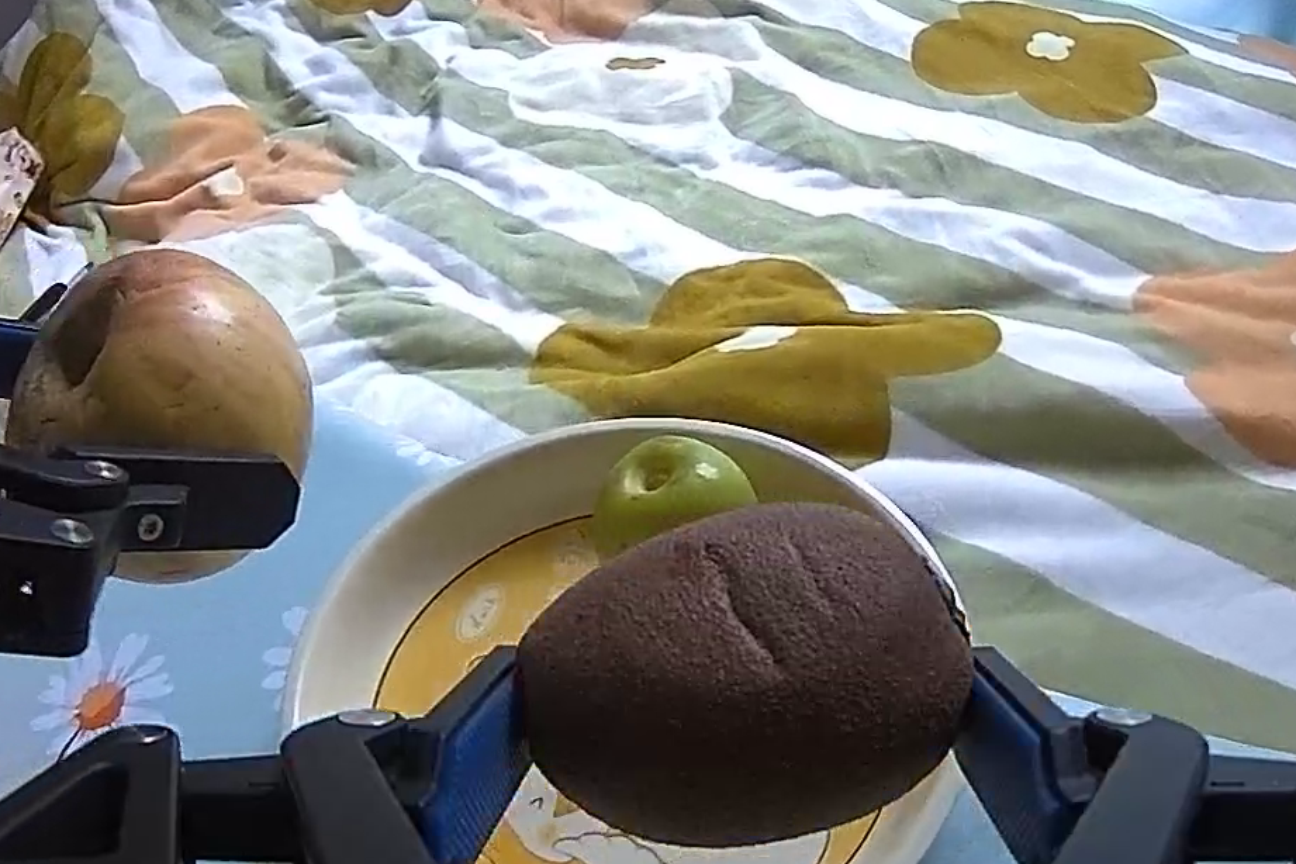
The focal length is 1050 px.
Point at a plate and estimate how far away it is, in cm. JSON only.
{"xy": [344, 602], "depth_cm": 31.3}
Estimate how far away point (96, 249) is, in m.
0.894
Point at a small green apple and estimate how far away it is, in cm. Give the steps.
Pixel: (674, 487)
Endpoints: (593, 512), (731, 458)
Size in pixels = √((731 - 593)² + (512 - 458)²) = 148 px
True size ≈ 4.5 cm
Depth = focal length × true size / size in pixels = 1050 × 4.5 / 148 = 31.9 cm
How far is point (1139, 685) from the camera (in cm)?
50.9
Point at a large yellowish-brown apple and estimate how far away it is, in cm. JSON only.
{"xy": [176, 377], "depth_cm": 18.2}
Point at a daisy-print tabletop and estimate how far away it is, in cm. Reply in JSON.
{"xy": [190, 652], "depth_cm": 33.7}
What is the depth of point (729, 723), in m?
0.113
